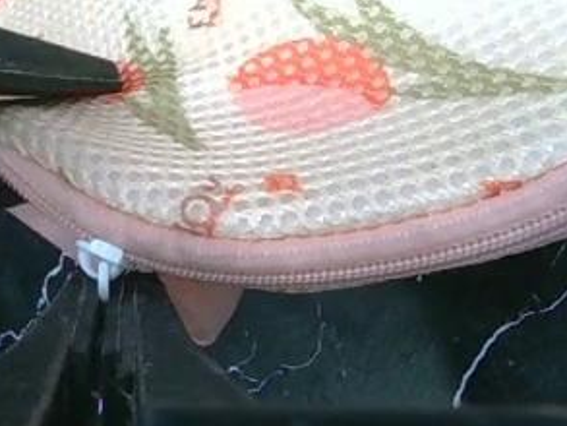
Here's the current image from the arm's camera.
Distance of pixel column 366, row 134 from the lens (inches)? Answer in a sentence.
Pixel column 366, row 134 has a depth from the camera of 5.1 in.
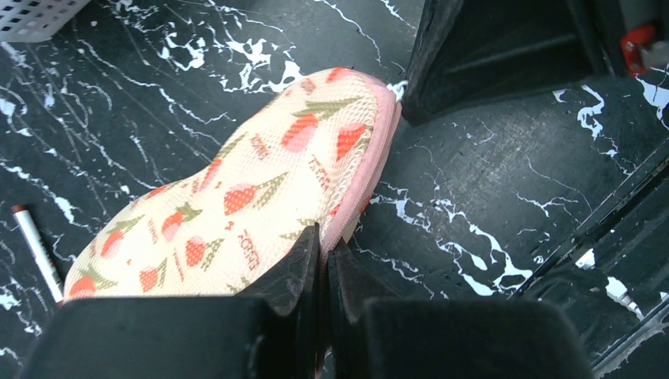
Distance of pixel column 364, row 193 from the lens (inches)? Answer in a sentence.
Pixel column 364, row 193 has a depth from the camera of 5.3 in.
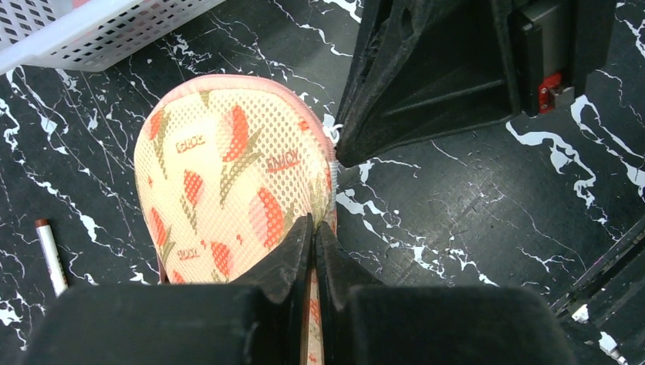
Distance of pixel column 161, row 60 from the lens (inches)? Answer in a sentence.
Pixel column 161, row 60 has a depth from the camera of 12.4 in.
